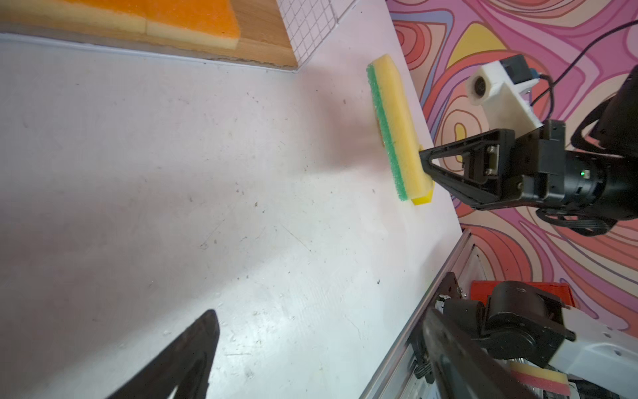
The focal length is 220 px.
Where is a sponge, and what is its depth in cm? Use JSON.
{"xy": [415, 186], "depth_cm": 18.7}
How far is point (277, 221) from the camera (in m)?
0.222
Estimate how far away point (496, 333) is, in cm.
28.5
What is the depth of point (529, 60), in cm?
45.7
